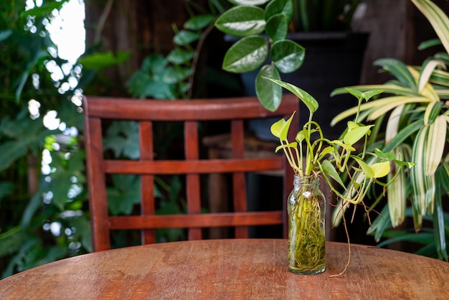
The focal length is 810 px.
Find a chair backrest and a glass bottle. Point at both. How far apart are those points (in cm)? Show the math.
Chair backrest: at (178, 167), depth ~ 164.6 cm
Glass bottle: at (306, 227), depth ~ 122.8 cm
Difference in the image plane ~ 23.2 cm
Depth difference = 164.6 - 122.8 = 41.8 cm
Distance = sqrt(difference in the image plane**2 + depth difference**2) = sqrt(23.2**2 + 41.8**2) = 47.8 cm
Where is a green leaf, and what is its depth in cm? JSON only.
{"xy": [420, 175], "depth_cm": 148.6}
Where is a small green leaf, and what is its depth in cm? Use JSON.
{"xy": [300, 95], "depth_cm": 118.5}
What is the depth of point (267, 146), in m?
2.065
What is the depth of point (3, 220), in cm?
235.6
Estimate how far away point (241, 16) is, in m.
1.603
